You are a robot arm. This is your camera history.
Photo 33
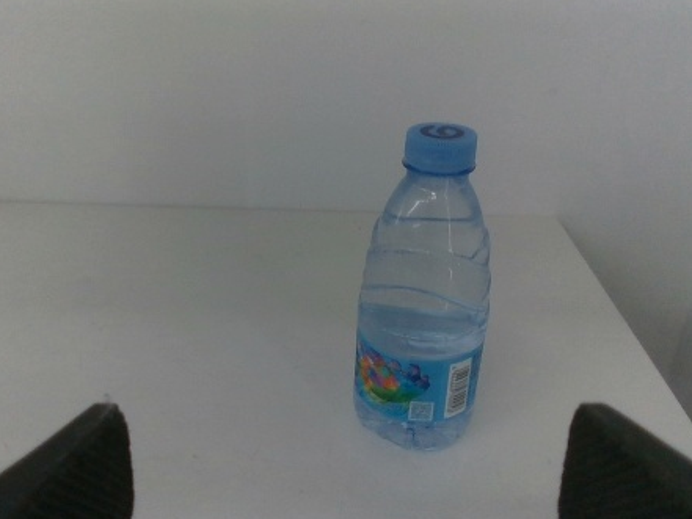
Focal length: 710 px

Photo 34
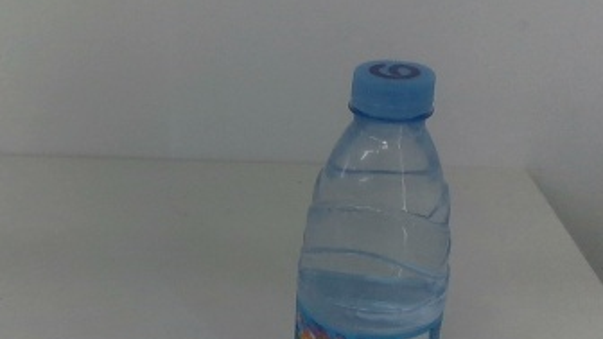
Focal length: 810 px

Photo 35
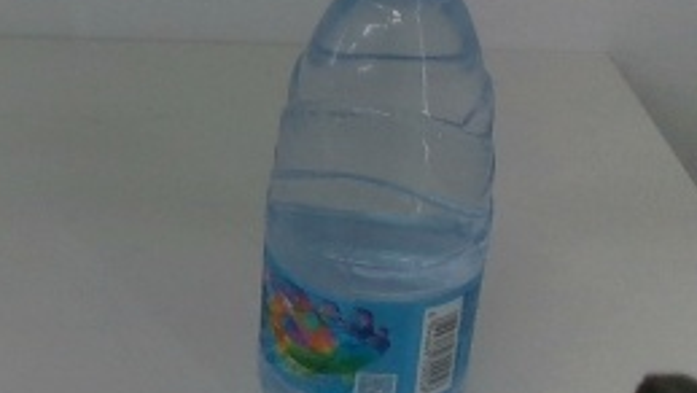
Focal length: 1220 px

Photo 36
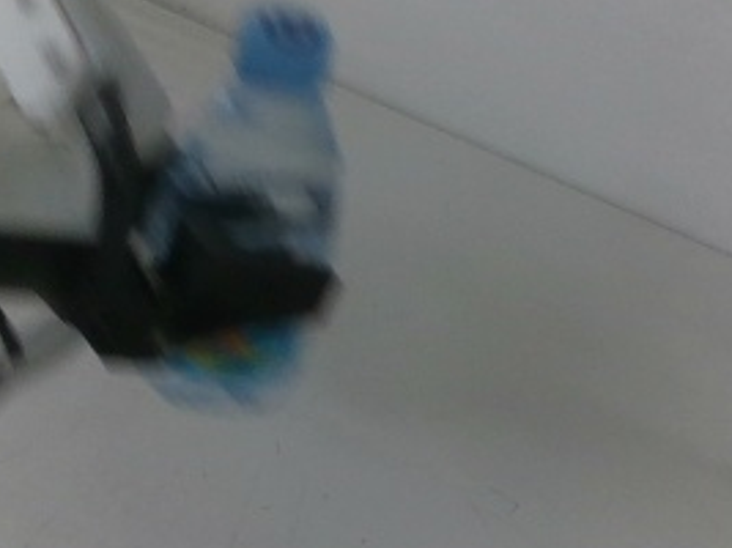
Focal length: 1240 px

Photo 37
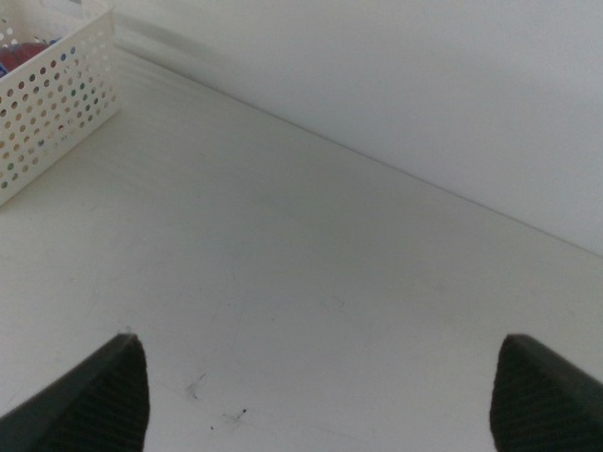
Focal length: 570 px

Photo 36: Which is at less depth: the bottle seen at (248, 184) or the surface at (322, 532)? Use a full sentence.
Of the surface at (322, 532) and the bottle seen at (248, 184), the one nearer the lens is the bottle seen at (248, 184).
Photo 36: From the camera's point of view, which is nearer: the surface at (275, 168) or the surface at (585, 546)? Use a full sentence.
When the surface at (275, 168) and the surface at (585, 546) are compared by distance to the camera, the closer is the surface at (275, 168).
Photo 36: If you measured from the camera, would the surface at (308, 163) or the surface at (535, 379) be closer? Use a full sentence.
The nearer to the camera, of the surface at (308, 163) and the surface at (535, 379), is the surface at (308, 163).
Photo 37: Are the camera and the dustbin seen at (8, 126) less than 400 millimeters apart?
no
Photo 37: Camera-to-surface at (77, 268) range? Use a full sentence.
The distance between the camera and the surface at (77, 268) comes out to 591 millimeters.
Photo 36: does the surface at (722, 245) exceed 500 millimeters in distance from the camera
yes
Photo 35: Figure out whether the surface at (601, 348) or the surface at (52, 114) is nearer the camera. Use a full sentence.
From the camera's viewpoint, the closer of the surface at (52, 114) and the surface at (601, 348) is the surface at (601, 348).
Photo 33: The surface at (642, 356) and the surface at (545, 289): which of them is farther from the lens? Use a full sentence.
Checking the surface at (642, 356) against the surface at (545, 289), the farther from the camera turns out to be the surface at (545, 289).
